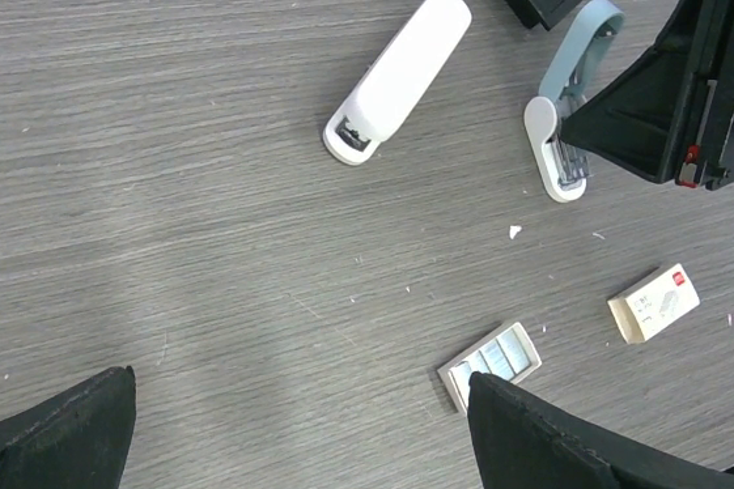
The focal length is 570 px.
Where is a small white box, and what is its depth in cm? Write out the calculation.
Position in the image: (658, 300)
Edge pixels: (640, 281), (667, 325)
Apparent size = sqrt((667 - 640)**2 + (325 - 281)**2) = 52 px
True size ~ 3.4 cm
Distance = focal length * true size / apparent size = 570 * 3.4 / 52 = 37.3 cm
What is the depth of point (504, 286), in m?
0.340
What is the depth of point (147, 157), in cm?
28.3
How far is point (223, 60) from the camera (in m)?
0.300
